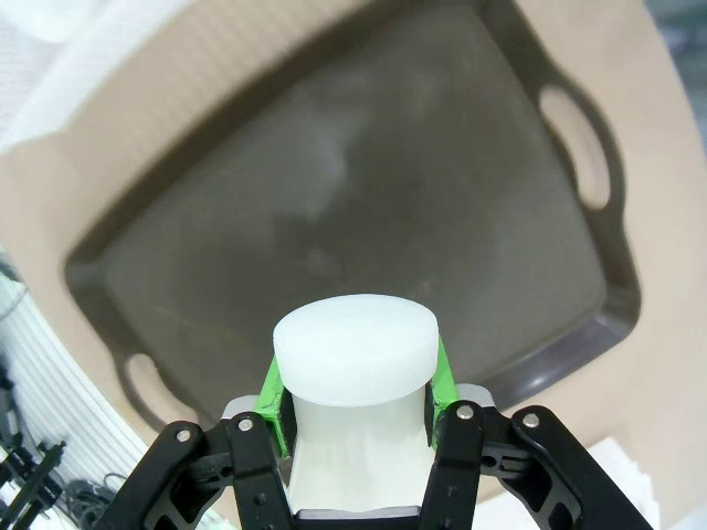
Camera distance of pixel (249, 282), in centimetres? Digits only.
28.6
How far does pixel (509, 385) lie from the point of view of this shot, in centimetres? Digits only.
28.8
How far from the camera would you say pixel (106, 146) is, in centimetres? Digits only.
25.9
